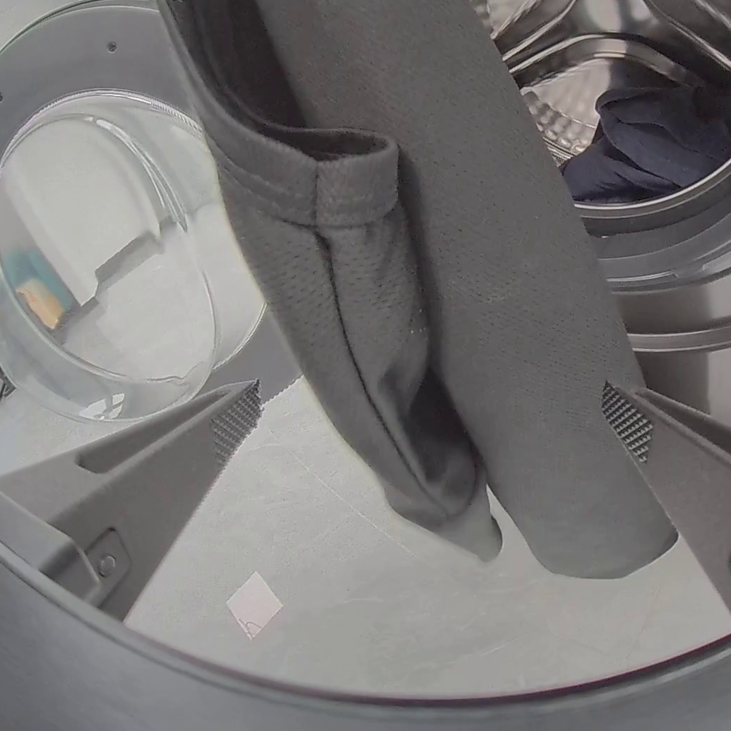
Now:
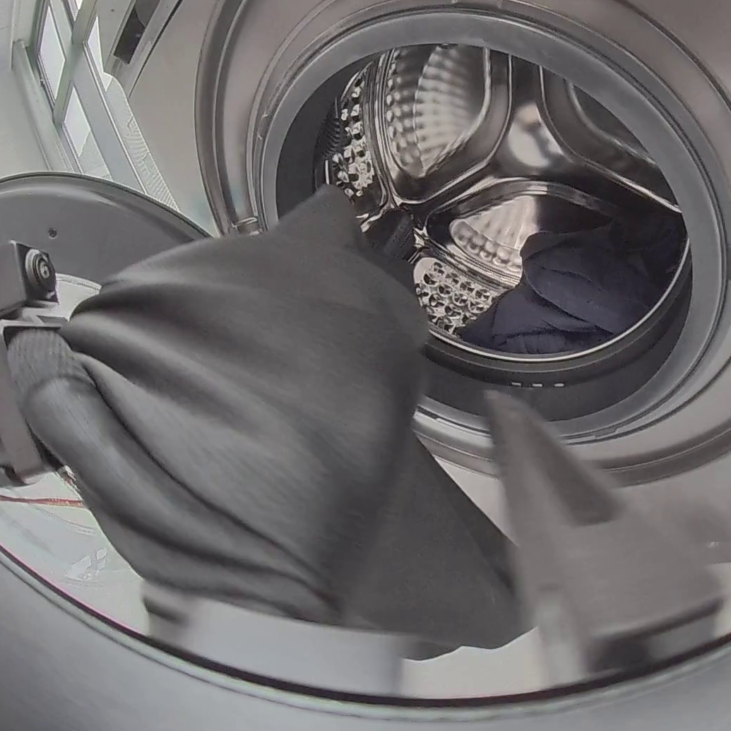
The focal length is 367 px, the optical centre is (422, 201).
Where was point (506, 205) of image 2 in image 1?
[582, 69]
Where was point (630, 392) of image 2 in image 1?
[723, 218]
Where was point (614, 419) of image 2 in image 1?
[703, 250]
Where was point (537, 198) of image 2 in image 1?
[616, 63]
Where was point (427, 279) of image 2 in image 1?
hidden
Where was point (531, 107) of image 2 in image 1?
out of view
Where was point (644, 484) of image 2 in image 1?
[717, 351]
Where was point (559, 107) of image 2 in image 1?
out of view
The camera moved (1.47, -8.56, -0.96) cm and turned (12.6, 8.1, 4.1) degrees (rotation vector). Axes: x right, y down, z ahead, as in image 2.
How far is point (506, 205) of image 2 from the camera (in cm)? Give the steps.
Same point in image 1: (582, 69)
Lens distortion: too large to triangulate
Depth by eye ≈ 50.7 cm
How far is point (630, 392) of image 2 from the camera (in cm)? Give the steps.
Same point in image 1: (723, 218)
Lens distortion: too large to triangulate
Depth by eye ≈ 20.5 cm
